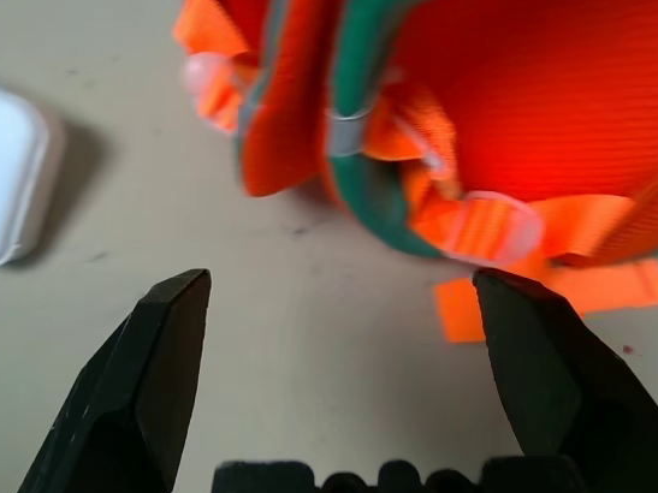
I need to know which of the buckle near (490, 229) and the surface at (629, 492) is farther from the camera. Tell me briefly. I think the buckle near (490, 229).
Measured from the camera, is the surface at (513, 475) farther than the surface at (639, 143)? no
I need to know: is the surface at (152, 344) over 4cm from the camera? yes
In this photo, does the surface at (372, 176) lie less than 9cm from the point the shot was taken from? no
